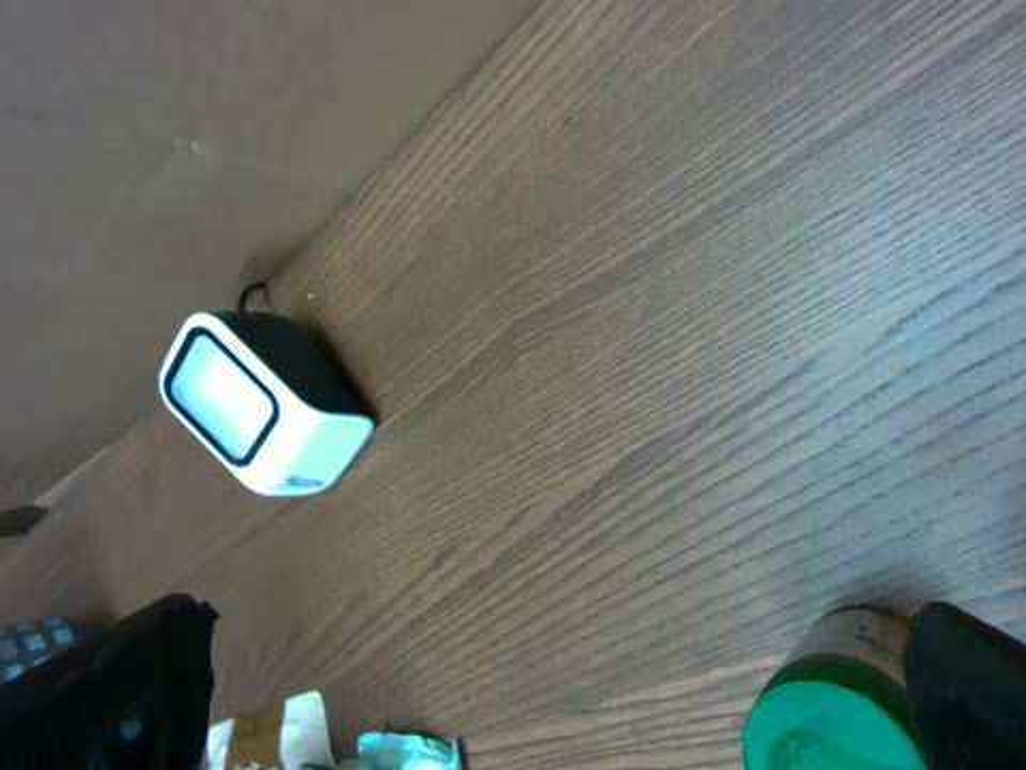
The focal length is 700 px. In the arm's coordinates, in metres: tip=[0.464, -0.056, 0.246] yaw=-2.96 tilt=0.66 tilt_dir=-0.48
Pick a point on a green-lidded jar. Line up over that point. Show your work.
Green-lidded jar: pixel (830, 719)
Where the gripper would land: (874, 443)
Offset right in the image ~ 0.000 m
Offset up in the image ~ -0.089 m
Image right, in the arm's axes = (cos(yaw), sin(yaw)) = (cos(-2.96), sin(-2.96)) = (-0.984, -0.181)
Image up, in the arm's axes = (-sin(yaw), cos(yaw)) = (0.181, -0.984)
Move = offset right * image right + offset up * image up = 0.000 * (-0.984, -0.181) + (-0.089) * (0.181, -0.984) = (-0.016, 0.088) m
Goal = tip + move = (0.464, -0.056) + (-0.016, 0.088) = (0.448, 0.032) m
Length of the move = sqrt((-0.016)**2 + 0.088**2) = 0.089 m
Lined up to begin with (within 0.02 m)? 0.089 >= 0.02, so no
